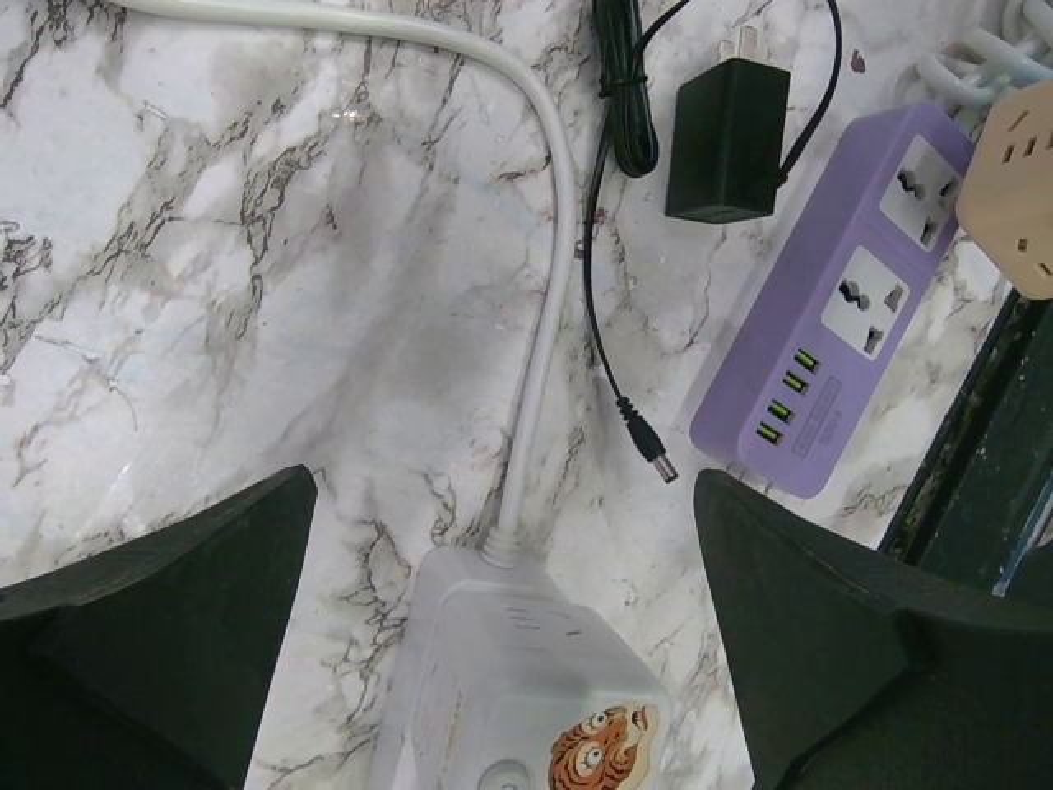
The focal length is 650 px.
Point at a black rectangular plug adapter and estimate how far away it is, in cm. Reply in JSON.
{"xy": [729, 124], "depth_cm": 21.5}
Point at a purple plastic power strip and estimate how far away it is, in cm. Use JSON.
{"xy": [780, 412], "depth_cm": 24.2}
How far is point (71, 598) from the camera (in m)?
0.08
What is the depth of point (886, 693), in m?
0.07
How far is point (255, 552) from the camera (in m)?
0.12
